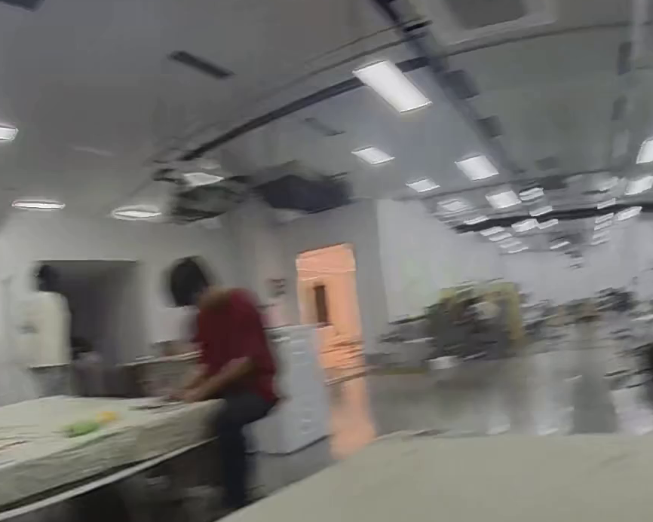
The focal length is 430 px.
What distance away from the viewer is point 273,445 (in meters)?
2.635

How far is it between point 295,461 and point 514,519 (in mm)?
2173

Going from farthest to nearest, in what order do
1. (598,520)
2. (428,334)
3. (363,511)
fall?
(428,334) > (363,511) > (598,520)

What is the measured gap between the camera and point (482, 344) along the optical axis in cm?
672.0

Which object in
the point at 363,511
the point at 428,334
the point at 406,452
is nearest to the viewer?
the point at 363,511

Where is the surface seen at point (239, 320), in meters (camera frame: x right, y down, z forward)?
(-0.408, 0.264, 1.971)

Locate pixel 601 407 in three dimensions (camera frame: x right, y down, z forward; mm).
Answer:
(2179, 1087, 2771)

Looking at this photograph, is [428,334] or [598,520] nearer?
[598,520]

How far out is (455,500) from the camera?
66.3 cm

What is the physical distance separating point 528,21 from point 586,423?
3391 millimetres

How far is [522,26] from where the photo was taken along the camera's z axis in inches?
129.25

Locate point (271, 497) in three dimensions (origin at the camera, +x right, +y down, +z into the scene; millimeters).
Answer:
(-133, 495, 817)

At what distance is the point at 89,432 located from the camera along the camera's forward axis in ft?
4.226

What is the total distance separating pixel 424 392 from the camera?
4483 mm

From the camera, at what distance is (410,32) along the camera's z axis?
13.409 feet

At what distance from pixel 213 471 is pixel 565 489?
1.401 m

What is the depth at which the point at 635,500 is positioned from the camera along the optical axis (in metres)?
0.495

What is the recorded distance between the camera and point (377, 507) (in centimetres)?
69.0

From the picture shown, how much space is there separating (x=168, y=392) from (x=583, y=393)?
3465mm

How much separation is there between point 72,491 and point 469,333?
6.565 metres

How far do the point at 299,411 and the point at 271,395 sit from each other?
89.3cm

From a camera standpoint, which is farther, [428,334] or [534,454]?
[428,334]

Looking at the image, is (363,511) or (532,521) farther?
(363,511)
